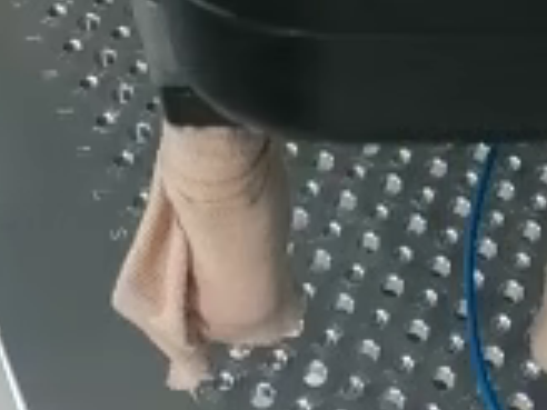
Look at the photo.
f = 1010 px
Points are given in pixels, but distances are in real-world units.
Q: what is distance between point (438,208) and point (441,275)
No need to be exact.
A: ~27 mm
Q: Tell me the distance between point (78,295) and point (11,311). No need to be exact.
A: approx 23 mm
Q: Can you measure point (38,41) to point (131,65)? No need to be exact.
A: It's about 39 mm.
